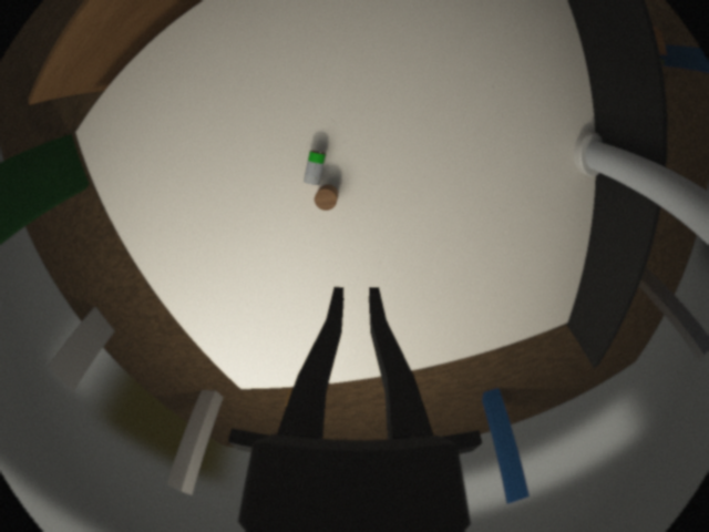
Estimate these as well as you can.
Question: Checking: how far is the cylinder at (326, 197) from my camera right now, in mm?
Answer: about 376 millimetres

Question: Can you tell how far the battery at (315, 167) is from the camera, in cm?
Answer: about 35.4 centimetres

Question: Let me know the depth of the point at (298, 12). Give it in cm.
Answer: about 23.7 centimetres

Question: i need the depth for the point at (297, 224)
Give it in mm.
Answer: about 432 millimetres

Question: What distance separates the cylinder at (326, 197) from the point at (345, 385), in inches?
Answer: about 87.4 inches

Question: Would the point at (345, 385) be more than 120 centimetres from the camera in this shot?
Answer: yes

